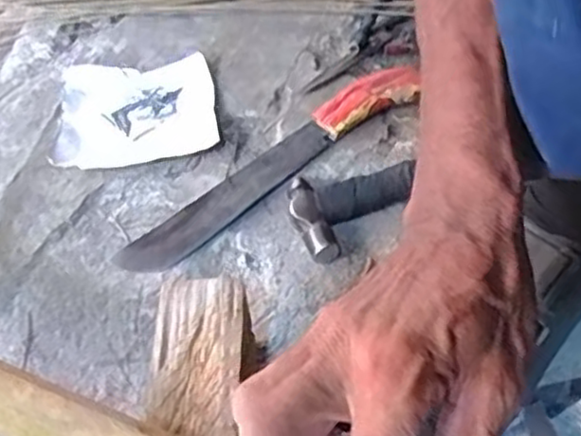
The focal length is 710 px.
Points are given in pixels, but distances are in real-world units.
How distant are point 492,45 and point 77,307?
36.6 centimetres

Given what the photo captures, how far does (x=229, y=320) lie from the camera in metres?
0.447

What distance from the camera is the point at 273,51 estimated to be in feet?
2.325

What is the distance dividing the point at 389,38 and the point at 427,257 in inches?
17.25

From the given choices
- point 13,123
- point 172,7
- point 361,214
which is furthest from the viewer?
point 172,7

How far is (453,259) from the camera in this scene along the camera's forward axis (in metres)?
0.287

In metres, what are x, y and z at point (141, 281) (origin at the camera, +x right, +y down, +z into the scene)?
(-0.114, 0.049, 0.556)

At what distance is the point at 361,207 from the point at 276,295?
10.1 cm

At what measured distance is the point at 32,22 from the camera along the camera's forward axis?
79.2 cm

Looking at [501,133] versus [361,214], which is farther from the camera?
[361,214]

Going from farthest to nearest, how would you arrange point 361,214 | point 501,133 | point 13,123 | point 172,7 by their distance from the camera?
point 172,7
point 13,123
point 361,214
point 501,133

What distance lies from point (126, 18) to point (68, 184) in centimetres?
23.8

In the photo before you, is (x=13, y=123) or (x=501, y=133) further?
(x=13, y=123)

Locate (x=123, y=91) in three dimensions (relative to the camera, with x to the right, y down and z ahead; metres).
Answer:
(-0.156, -0.120, 0.680)

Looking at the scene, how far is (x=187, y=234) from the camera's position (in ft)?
1.874

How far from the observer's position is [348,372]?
0.274 meters

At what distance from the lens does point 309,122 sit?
63.3 cm

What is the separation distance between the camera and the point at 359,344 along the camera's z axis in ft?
0.879

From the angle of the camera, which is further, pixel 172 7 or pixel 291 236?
pixel 172 7

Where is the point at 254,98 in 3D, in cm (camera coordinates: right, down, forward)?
(-3.2, -11.2, 66.6)

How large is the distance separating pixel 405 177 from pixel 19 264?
31.5 cm

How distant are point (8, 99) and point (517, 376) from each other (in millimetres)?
610

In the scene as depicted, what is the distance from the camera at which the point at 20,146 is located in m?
0.661
